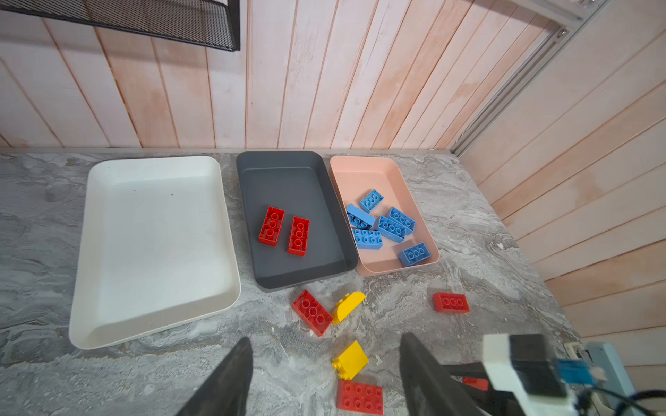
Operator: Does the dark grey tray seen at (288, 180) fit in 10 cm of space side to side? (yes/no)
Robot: no
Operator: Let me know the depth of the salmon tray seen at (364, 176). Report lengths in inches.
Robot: approx. 23.5 in
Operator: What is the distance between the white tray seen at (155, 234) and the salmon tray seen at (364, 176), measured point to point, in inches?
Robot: approx. 17.7 in
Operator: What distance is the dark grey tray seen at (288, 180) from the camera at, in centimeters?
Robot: approx. 51.7 cm
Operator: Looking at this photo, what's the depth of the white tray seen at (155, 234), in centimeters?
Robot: approx. 37.9 cm
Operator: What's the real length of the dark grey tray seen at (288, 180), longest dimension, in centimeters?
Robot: approx. 26.5 cm
